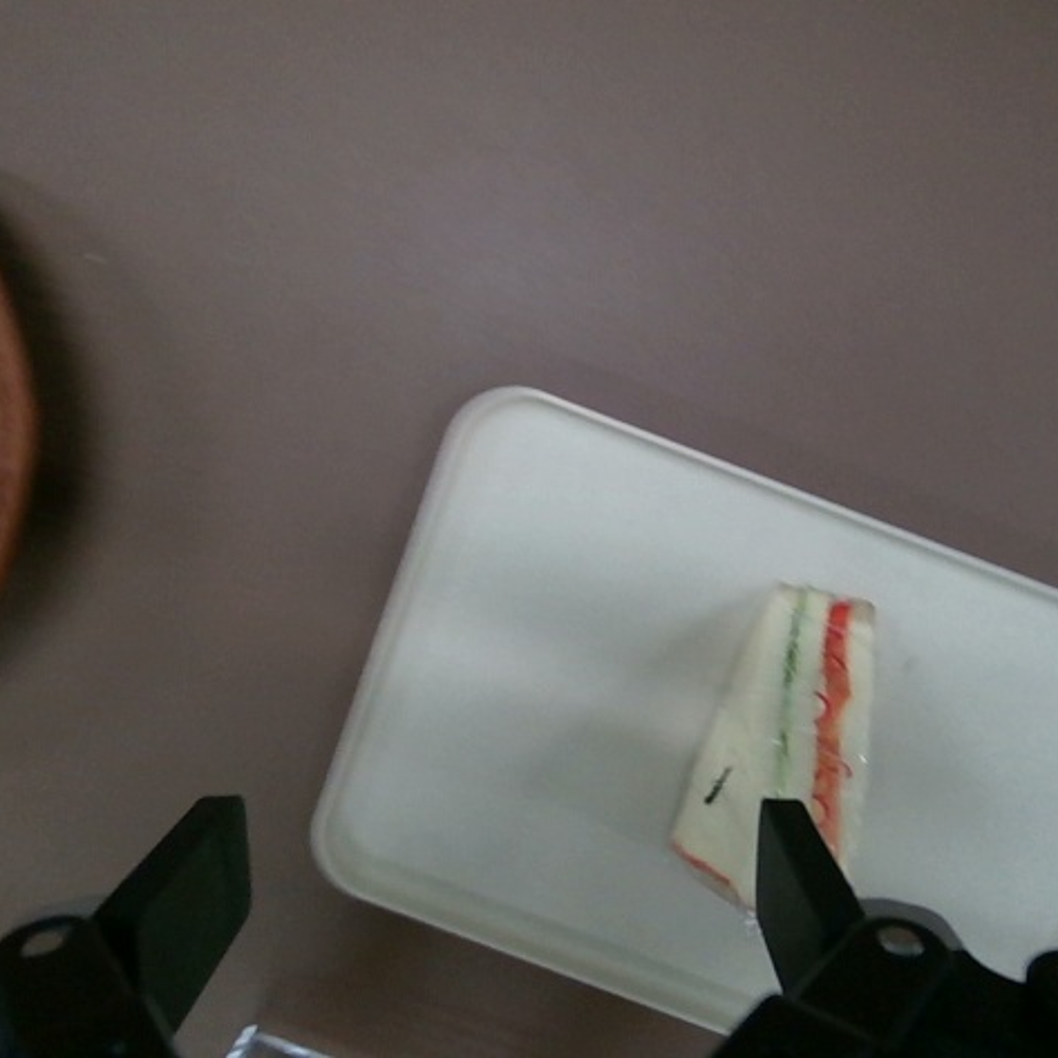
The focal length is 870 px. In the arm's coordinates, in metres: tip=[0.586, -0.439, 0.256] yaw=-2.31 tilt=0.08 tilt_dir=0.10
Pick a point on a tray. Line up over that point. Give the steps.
Tray: pixel (524, 656)
Going straight down, the gripper lands at: (575, 582)
Error right in the image ≈ -0.024 m
Error up in the image ≈ -0.036 m
Image right, in the arm's axes = (cos(yaw), sin(yaw)) = (cos(-2.31), sin(-2.31)) = (-0.674, -0.739)
Image up, in the arm's axes = (-sin(yaw), cos(yaw)) = (0.739, -0.674)
Move = error right × image right + error up × image up = -0.024 × (-0.674, -0.739) + (-0.036) × (0.739, -0.674) = (-0.010, 0.042) m
New position = tip + move = (0.586, -0.439) + (-0.010, 0.042) = (0.576, -0.397) m
Length of the move = √((-0.010)² + 0.042²) = 0.043 m
Lined up before the move (within 0.02 m)? 0.043 ≥ 0.02, so no
